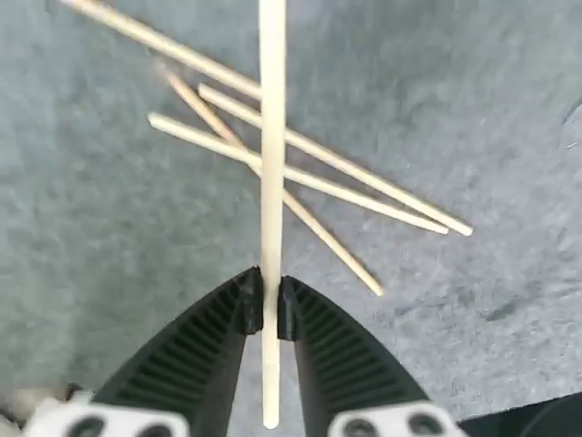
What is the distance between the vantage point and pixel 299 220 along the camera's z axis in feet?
0.842

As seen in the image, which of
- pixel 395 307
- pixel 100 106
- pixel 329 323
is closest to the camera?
pixel 329 323

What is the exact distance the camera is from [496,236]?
0.282 meters

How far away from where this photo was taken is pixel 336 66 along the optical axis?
0.781 ft

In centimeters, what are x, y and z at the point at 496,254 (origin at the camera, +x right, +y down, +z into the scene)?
(13.6, 2.5, 28.6)

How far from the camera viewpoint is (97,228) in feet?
0.776

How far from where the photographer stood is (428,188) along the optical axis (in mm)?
266

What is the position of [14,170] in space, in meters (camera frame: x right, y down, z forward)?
(-0.155, -0.026, 0.223)

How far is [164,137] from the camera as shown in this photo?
23.2 cm

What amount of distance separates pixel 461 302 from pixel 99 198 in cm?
24.4

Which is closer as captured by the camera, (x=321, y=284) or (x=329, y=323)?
(x=329, y=323)

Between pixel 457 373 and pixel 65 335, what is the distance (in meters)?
0.266

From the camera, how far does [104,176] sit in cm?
23.1

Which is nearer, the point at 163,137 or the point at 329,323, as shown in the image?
the point at 329,323

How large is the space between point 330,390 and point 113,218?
7.55 inches

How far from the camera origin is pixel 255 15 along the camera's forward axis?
8.82 inches

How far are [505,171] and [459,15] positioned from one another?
0.335 ft

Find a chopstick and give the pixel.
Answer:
[271, 137]
